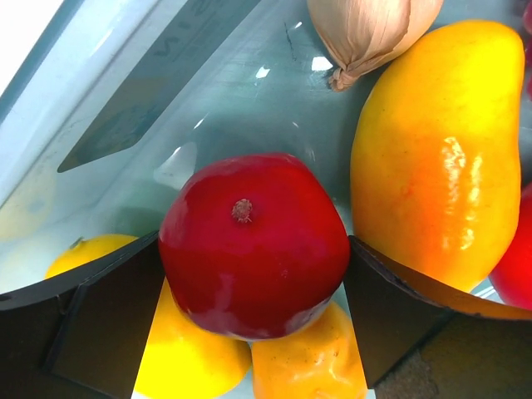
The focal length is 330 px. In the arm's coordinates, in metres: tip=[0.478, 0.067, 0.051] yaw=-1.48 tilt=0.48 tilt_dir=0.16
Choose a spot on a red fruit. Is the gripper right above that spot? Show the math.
Red fruit: pixel (249, 241)
Where the gripper would land: (253, 240)
Offset right in the picture ≈ 0.002 m
Offset up in the picture ≈ 0.023 m
Picture right, in the arm's axes = (cos(yaw), sin(yaw)) = (cos(-1.48), sin(-1.48)) = (0.091, -0.996)
Picture up, in the arm's axes = (-sin(yaw), cos(yaw)) = (0.996, 0.091)
Move = offset right × picture right + offset up × picture up = 0.002 × (0.091, -0.996) + 0.023 × (0.996, 0.091) = (0.023, 0.000) m
New position = tip + move = (0.478, 0.067) + (0.023, 0.000) = (0.501, 0.067) m
Length of the move = √(0.023² + 0.000²) = 0.023 m
Lined up (within 0.02 m)? 0.023 ≥ 0.02, so no
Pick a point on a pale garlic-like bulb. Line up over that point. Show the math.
Pale garlic-like bulb: pixel (366, 33)
Where the gripper would land: (253, 240)
Offset right in the picture ≈ 0.039 m
Offset up in the picture ≈ 0.085 m
Picture right, in the arm's axes = (cos(yaw), sin(yaw)) = (cos(-1.48), sin(-1.48)) = (0.091, -0.996)
Picture up, in the arm's axes = (-sin(yaw), cos(yaw)) = (0.996, 0.091)
Move = offset right × picture right + offset up × picture up = 0.039 × (0.091, -0.996) + 0.085 × (0.996, 0.091) = (0.088, -0.031) m
New position = tip + move = (0.478, 0.067) + (0.088, -0.031) = (0.566, 0.036) m
Length of the move = √(0.088² + (-0.031)²) = 0.093 m
Lined up before the move (within 0.02 m)? 0.093 ≥ 0.02, so no
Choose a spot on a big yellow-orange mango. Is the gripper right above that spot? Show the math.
Big yellow-orange mango: pixel (432, 150)
Where the gripper would land: (253, 240)
Offset right in the picture ≈ 0.062 m
Offset up in the picture ≈ 0.049 m
Picture right, in the arm's axes = (cos(yaw), sin(yaw)) = (cos(-1.48), sin(-1.48)) = (0.091, -0.996)
Picture up, in the arm's axes = (-sin(yaw), cos(yaw)) = (0.996, 0.091)
Move = offset right × picture right + offset up × picture up = 0.062 × (0.091, -0.996) + 0.049 × (0.996, 0.091) = (0.054, -0.057) m
New position = tip + move = (0.478, 0.067) + (0.054, -0.057) = (0.532, 0.010) m
Length of the move = √(0.054² + (-0.057)²) = 0.079 m
Lined up (within 0.02 m)? 0.079 ≥ 0.02, so no
